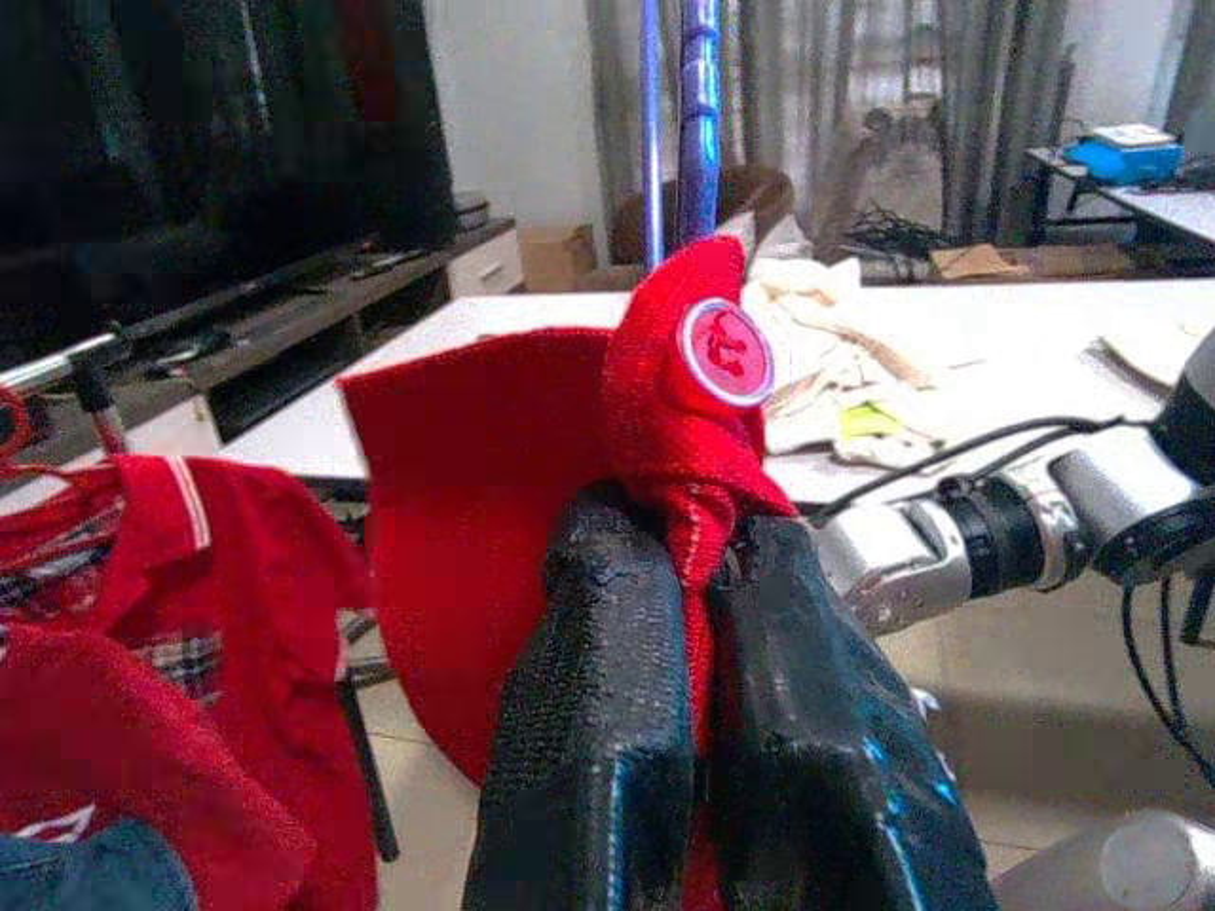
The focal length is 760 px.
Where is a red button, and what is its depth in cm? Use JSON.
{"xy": [724, 346], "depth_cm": 7.9}
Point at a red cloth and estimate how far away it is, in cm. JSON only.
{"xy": [103, 741], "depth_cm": 51.2}
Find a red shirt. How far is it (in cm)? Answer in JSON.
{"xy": [224, 579], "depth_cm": 66.2}
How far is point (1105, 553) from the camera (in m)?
0.355
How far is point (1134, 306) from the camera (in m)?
1.004
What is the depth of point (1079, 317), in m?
0.986
